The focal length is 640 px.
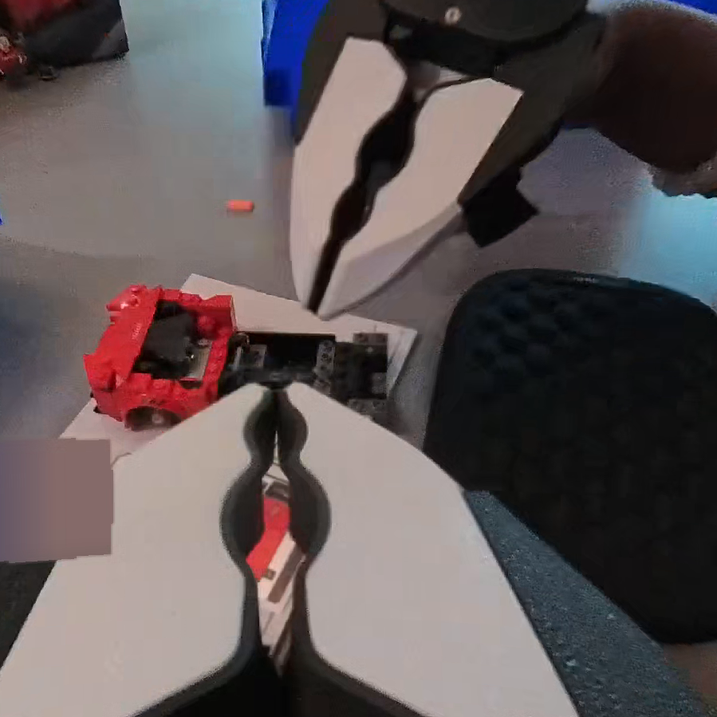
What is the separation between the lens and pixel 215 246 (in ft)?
1.250

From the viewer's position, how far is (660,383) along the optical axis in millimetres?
287

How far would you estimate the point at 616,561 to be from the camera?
224 mm

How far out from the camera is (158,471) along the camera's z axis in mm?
96

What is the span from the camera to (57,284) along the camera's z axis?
1.142 ft

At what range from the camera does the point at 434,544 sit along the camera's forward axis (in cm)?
8.6

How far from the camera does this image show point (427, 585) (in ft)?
0.260

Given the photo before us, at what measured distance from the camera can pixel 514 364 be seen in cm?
29.1

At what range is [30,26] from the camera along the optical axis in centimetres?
52.9
